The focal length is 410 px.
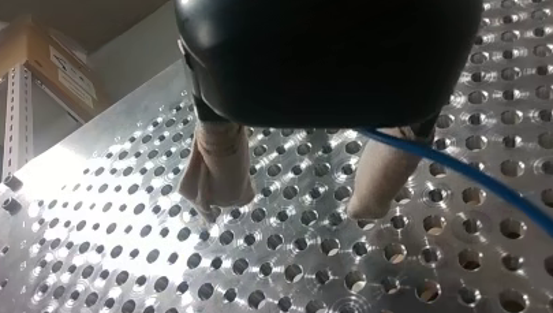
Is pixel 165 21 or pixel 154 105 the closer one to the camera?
pixel 154 105

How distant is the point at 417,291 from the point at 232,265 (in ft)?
0.280

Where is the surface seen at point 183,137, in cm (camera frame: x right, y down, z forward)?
(-6.2, -1.3, 27.8)

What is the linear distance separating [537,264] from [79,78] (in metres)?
1.724

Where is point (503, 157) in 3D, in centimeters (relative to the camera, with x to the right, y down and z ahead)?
(9.6, 0.1, 17.5)

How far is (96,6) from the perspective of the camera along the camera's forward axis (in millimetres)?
2185

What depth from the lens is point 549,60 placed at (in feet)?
0.643

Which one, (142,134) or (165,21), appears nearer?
(142,134)

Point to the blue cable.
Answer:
[471,172]

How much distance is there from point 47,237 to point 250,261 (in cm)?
15.5

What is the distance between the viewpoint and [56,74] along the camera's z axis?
141.1cm

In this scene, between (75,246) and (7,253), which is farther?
(7,253)

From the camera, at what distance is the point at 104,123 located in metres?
0.332

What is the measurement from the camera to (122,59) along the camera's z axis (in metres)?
2.052

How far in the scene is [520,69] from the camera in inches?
7.87

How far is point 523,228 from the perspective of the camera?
0.502 ft

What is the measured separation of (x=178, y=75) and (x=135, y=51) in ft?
6.158

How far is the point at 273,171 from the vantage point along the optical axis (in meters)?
0.225
